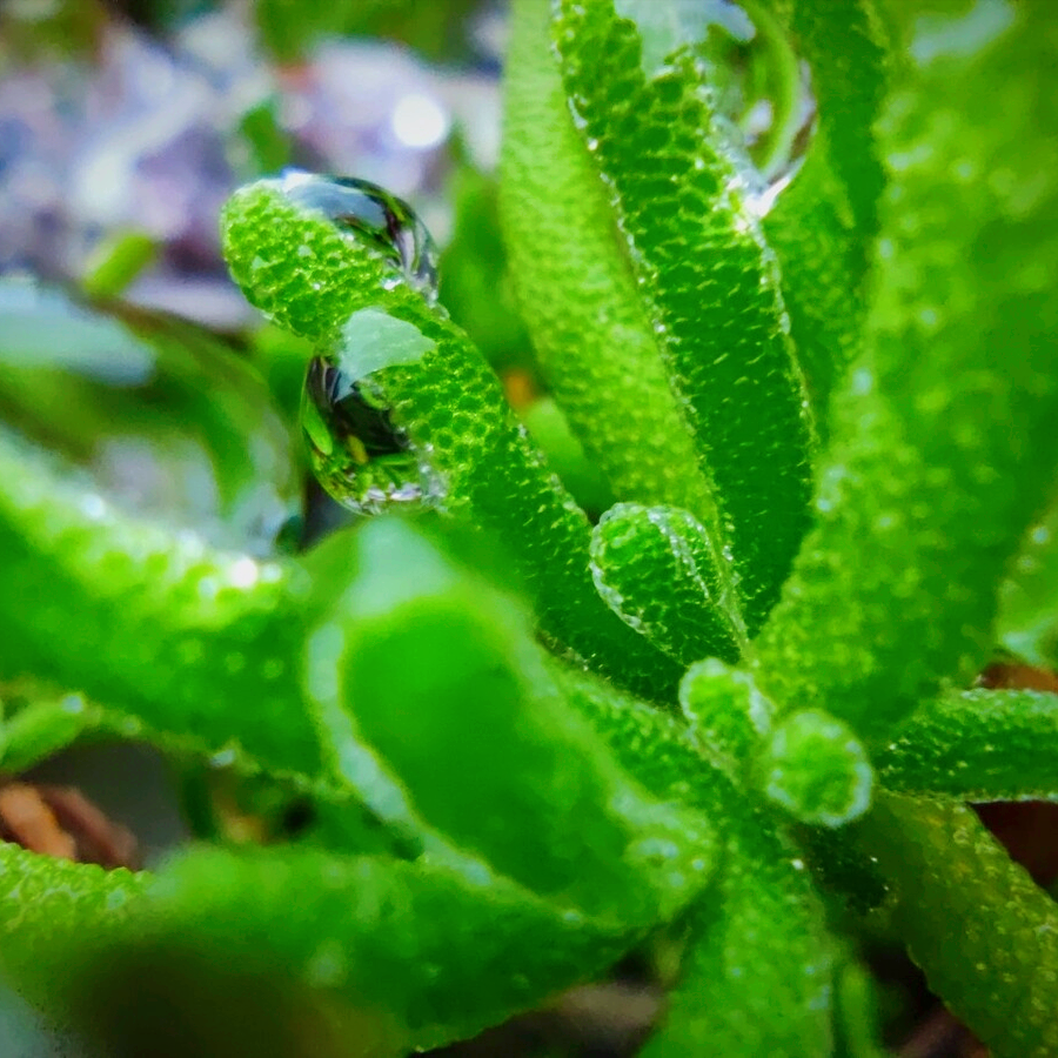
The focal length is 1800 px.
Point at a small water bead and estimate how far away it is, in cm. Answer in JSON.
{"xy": [365, 419], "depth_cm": 3.3}
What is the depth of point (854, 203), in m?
0.036
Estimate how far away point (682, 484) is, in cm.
3.6
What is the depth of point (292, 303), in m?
0.032
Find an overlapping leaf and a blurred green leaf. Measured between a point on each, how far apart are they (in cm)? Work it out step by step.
Overlapping leaf: pixel (440, 414), depth: about 3.2 cm
Blurred green leaf: pixel (1005, 750), depth: about 3.1 cm
Offset across the image: about 1.1 cm
Depth offset = 3.2 - 3.1 = 0.1 cm
Straight-line distance = sqrt(offset across the image^2 + depth offset^2) = sqrt(1.1^2 + 0.1^2) = 1.1 cm
